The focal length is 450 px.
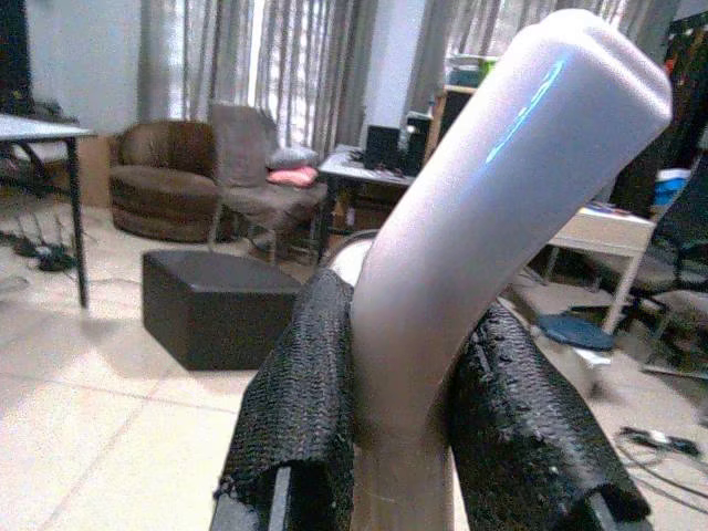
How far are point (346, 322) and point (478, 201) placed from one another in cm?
3.0

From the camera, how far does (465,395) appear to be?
0.072m

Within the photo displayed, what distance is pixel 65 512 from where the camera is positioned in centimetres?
87.5

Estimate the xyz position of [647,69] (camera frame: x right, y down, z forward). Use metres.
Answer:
(0.043, -0.028, 0.065)

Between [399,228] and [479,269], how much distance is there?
1.4 cm

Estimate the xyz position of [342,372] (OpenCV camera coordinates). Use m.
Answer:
(-0.002, 0.016, 0.065)

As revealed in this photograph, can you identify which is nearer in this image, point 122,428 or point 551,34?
point 551,34

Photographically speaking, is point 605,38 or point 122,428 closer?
point 605,38

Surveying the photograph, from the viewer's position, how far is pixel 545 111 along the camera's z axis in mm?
62

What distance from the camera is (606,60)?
6.1 centimetres

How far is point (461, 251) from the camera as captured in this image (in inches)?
2.58

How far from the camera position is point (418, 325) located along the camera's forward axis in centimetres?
6.8

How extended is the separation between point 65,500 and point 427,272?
1124mm

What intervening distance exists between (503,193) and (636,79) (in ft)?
0.078

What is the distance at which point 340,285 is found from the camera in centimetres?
8.7

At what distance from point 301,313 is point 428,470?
0.120ft

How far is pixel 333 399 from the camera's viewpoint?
0.194ft

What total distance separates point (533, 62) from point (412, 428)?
0.197ft

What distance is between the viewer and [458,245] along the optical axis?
0.215ft

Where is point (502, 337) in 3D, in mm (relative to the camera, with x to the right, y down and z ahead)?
(25, 13, 75)
